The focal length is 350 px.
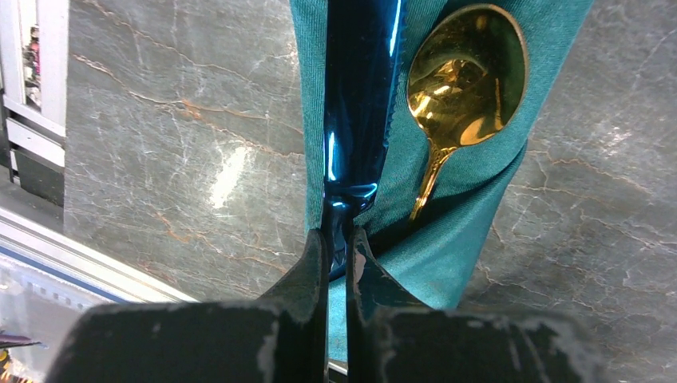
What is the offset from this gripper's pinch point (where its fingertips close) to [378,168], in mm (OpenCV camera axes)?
(14, -27, -28)

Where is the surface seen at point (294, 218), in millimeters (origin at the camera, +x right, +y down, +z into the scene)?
(-26, 14, 184)

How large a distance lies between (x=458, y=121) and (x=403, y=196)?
0.05 m

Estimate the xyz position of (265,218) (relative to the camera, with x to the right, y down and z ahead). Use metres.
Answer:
(-0.043, 0.014, 0.189)

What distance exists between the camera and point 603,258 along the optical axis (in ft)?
0.53

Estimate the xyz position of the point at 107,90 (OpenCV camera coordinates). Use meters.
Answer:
(-0.104, -0.045, 0.151)

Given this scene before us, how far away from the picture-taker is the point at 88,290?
29.0cm

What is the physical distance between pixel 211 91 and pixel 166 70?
19mm

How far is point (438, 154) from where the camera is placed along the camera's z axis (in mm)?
126

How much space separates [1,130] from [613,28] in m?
0.31

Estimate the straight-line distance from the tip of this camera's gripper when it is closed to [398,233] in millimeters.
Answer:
30

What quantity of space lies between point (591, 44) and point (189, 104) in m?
0.15

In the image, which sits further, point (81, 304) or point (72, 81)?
point (81, 304)

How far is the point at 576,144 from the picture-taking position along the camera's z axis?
12.7 centimetres

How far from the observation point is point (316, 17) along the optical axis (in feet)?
0.35

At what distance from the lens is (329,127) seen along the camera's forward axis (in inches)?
4.36

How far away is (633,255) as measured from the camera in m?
0.16

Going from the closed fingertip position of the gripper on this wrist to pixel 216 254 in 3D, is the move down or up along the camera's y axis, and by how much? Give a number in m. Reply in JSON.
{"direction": "down", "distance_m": 0.021}

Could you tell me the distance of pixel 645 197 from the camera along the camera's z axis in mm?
136

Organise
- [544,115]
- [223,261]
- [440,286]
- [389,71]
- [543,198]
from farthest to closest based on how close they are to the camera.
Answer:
[223,261] > [440,286] > [543,198] > [544,115] > [389,71]

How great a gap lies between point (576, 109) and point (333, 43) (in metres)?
0.09

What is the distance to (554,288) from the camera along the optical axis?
183 mm

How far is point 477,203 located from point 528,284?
7.9cm

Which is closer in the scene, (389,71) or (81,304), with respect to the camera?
(389,71)

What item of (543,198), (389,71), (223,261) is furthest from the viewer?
(223,261)

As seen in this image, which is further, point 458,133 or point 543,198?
point 543,198

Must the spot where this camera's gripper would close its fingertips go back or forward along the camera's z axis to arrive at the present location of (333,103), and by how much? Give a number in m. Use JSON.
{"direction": "back", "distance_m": 0.044}
